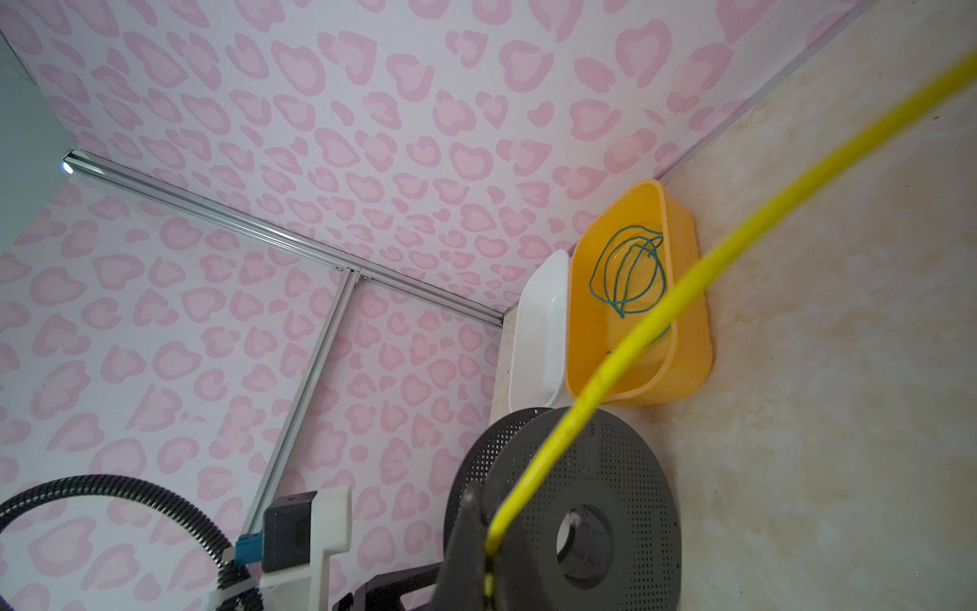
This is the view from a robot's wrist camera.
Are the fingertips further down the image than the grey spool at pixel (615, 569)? no
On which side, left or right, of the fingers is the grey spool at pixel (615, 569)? right
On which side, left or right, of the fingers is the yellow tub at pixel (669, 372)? right
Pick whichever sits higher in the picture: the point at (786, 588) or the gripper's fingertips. the gripper's fingertips
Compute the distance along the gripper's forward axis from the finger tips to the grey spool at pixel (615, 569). 0.092 meters
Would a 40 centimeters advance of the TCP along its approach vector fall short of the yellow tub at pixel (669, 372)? no
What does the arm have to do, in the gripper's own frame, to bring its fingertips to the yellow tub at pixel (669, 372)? right: 0.163 meters; down: 0.093 meters; forward: 0.178 meters
